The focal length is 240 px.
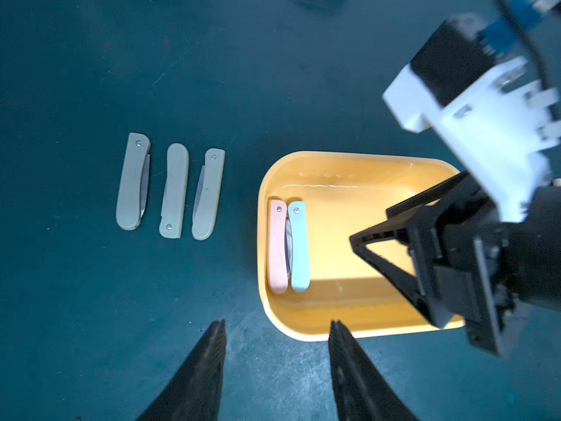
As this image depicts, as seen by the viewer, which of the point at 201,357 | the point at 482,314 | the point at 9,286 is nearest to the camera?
the point at 201,357

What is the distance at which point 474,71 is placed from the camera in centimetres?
10.0

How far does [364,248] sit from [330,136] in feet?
0.57

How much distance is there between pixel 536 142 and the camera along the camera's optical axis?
10.7cm

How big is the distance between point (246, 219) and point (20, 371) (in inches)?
9.59

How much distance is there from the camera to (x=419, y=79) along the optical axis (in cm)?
11.6

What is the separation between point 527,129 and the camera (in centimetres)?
10.8

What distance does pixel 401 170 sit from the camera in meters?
0.26

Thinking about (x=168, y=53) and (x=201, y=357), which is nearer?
(x=201, y=357)

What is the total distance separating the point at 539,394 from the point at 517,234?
0.37 metres

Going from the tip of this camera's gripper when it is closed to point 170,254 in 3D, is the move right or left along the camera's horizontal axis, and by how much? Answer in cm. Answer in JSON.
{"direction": "left", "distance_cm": 11.7}

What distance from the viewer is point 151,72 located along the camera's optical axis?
27.9 centimetres

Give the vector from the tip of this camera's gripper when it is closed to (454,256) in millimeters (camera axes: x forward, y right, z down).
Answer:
(17, 84, -28)

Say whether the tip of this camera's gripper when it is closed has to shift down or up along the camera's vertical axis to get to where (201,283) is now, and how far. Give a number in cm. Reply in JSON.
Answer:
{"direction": "down", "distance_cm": 2.5}

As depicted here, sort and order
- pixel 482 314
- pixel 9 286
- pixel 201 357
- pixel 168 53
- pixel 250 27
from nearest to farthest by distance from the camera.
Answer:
pixel 201 357
pixel 482 314
pixel 9 286
pixel 168 53
pixel 250 27

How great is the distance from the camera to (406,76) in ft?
0.40

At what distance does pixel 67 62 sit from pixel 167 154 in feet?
0.49

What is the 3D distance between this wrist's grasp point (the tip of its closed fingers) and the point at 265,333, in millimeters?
181

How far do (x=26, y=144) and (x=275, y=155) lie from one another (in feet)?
0.87

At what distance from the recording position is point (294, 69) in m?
0.31

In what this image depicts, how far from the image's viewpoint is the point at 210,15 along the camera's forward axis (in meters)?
0.30

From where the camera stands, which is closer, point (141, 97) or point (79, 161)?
point (79, 161)

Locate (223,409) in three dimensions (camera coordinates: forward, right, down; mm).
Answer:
(242, -57, 188)

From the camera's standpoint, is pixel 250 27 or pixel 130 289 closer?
pixel 130 289

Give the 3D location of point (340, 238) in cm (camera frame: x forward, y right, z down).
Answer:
(28.7, 7.3, 3.1)

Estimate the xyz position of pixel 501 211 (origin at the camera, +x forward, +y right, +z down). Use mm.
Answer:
(107, 100, 1)

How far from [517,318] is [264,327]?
0.21 meters
